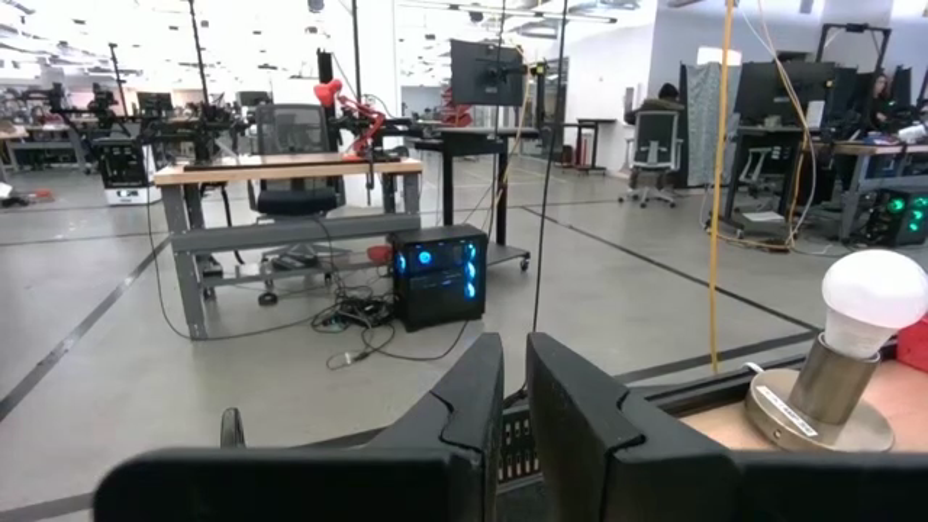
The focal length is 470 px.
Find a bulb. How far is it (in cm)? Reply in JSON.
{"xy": [875, 284], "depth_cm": 31.3}
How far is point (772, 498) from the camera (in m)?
0.04
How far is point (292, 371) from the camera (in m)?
2.04
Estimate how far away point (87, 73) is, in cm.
475.7
